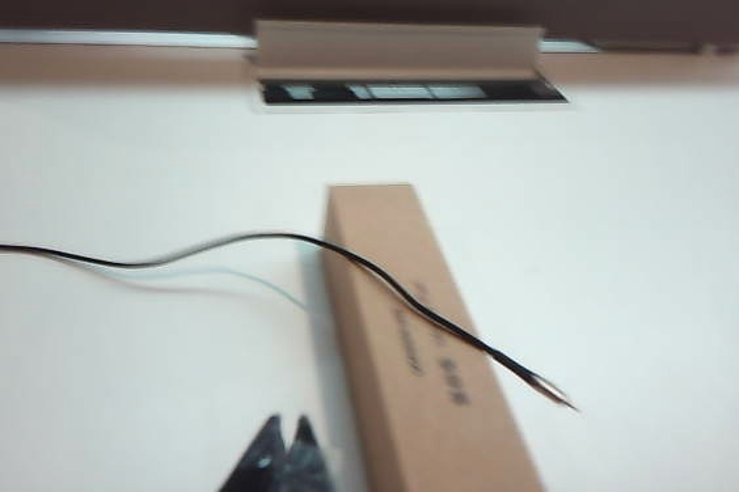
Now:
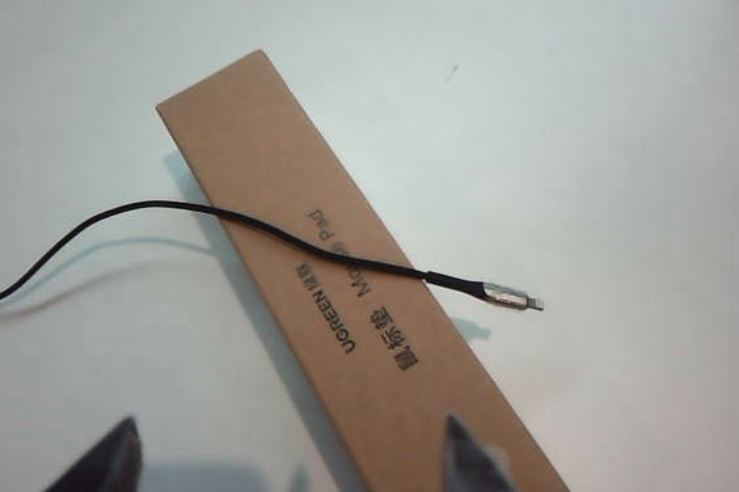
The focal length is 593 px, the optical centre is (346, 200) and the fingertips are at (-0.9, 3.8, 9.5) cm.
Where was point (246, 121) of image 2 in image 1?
[389, 216]
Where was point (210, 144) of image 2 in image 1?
[358, 217]
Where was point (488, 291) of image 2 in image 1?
[535, 378]
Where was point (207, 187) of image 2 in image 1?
[347, 240]
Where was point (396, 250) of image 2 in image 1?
[473, 329]
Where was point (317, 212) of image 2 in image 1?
[421, 284]
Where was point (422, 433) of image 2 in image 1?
[456, 450]
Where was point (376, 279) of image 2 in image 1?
[453, 340]
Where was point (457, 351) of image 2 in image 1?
[503, 410]
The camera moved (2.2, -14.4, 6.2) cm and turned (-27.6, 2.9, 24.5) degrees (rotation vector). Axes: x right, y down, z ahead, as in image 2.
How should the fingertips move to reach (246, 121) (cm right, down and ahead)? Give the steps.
In image 1: (389, 216)
Lens distortion: small
With the camera's turn undone = (389, 216) rotated by (27.6, -2.9, -24.5) degrees = (300, -96)
Shift in y = -96 − 121 = -217 px
Pixels from centre = -96 − 200 = -296 px
Depth = (focal length × move down − pixels from centre × move ahead) ÷ shift = (593 × (-14.4) − (-296) × 6.2) ÷ (-217) = (-8539.2 − (-1835.2)) ÷ (-217) = -6704 ÷ (-217) = 30.9 cm
Right of the camera = (x − centre x) × depth ÷ focal length = (246 − 346) × 30.9 ÷ 593 = -5.2 cm
Down from the camera = (y − centre y) × depth ÷ focal length = (121 − 200) × 30.9 ÷ 593 = -4.1 cm
From the fingertips = (right, down, depth) − fingertips = (-5.2, -4.1, 30.9) − (-0.9, 3.8, 9.5) = (-4.3, -7.9, 21.4) cm
Would closing now pinch that exact spot? no
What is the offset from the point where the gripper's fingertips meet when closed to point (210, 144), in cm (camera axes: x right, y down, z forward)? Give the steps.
In image 1: (358, 217)
Lens distortion: small
With the camera's turn undone = (358, 217) rotated by (27.6, -2.9, -24.5) degrees = (269, -80)
Shift in y = -80 − 144 = -224 px
Pixels from centre = -80 − 200 = -280 px
Depth = (focal length × move down − pixels from centre × move ahead) ÷ shift = (593 × (-14.4) − (-280) × 6.2) ÷ (-224) = (-8539.2 − (-1736)) ÷ (-224) = -6803.2 ÷ (-224) = 30.4 cm
Right of the camera = (x − centre x) × depth ÷ focal length = (210 − 346) × 30.4 ÷ 593 = -7.0 cm
Down from the camera = (y − centre y) × depth ÷ focal length = (144 − 200) × 30.4 ÷ 593 = -2.9 cm
From the fingertips = (right, down, depth) − fingertips = (-7.0, -2.9, 30.4) − (-0.9, 3.8, 9.5) = (-6.1, -6.7, 20.9) cm
Would closing now pinch that exact spot? no
